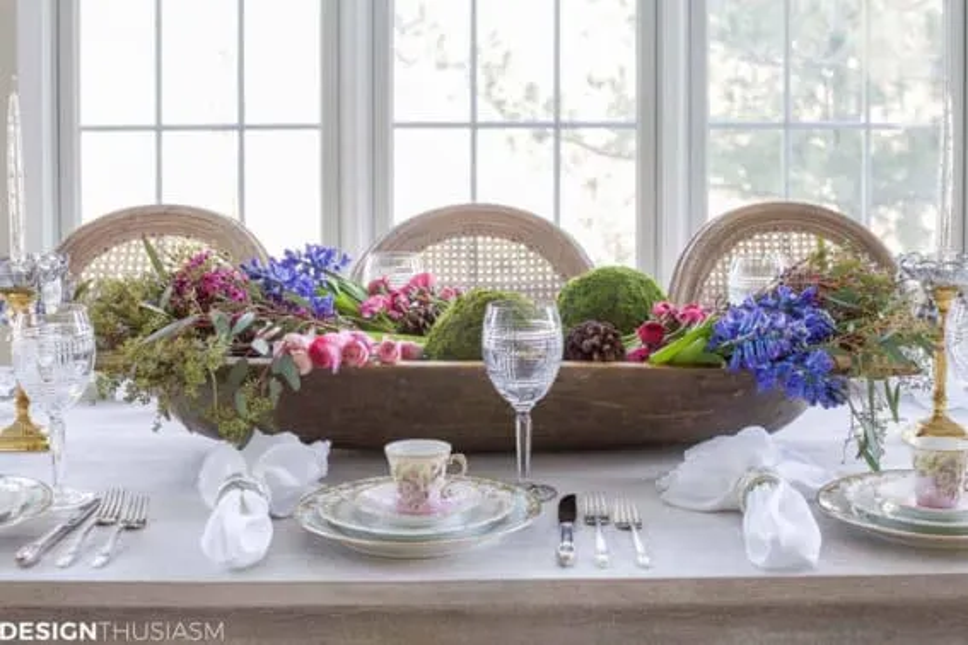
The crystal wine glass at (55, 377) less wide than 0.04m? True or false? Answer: False
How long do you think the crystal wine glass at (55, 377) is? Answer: 0.22m
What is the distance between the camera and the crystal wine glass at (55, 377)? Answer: 2.17m
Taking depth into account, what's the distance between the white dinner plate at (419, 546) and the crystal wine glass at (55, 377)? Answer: 0.49m
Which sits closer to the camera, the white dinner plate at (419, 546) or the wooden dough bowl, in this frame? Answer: The white dinner plate
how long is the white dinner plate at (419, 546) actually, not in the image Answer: 0.24m
